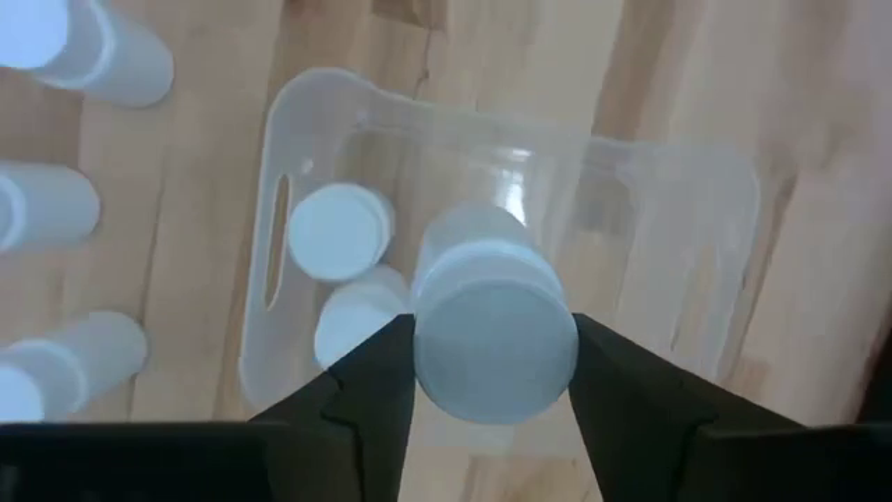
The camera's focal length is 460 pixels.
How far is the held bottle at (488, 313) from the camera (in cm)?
9.3
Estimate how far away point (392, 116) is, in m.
0.243
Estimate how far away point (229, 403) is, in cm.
25.8
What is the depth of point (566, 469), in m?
0.284
